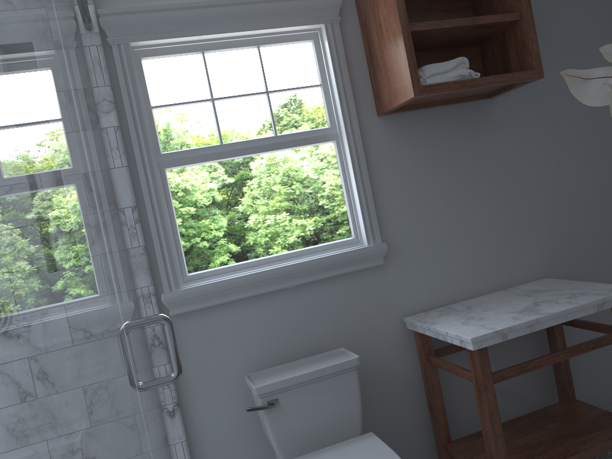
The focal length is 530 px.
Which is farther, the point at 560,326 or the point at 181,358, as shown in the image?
the point at 560,326

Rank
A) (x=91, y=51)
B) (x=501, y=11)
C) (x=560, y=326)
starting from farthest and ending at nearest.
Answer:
(x=560, y=326)
(x=501, y=11)
(x=91, y=51)

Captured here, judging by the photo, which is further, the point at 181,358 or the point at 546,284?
the point at 546,284

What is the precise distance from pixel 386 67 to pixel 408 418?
5.27 ft

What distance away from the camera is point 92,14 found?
208 centimetres

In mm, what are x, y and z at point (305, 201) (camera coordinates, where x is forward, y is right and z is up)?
(14745, -25, 790)

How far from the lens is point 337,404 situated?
2.11 meters

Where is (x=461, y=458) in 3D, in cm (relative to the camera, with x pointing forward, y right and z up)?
(230, 67, -99)

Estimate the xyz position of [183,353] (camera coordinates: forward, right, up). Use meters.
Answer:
(2.20, -0.51, -0.51)

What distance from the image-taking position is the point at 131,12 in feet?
6.96

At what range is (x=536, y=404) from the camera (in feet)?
8.84

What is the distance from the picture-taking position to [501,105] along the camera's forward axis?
2667 mm

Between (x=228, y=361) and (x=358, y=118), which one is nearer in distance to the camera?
(x=228, y=361)

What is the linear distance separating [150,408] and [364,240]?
58.6 inches

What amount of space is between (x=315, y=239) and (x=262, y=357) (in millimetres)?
12321

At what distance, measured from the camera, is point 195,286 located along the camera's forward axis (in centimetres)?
217

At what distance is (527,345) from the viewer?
8.81ft

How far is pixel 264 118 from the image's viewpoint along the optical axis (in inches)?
596

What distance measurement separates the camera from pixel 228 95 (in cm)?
1516

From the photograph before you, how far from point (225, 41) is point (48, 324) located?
4.57ft

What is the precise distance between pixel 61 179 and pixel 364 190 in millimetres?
1306

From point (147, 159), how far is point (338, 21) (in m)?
1.05

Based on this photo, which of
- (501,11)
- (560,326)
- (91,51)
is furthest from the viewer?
(560,326)
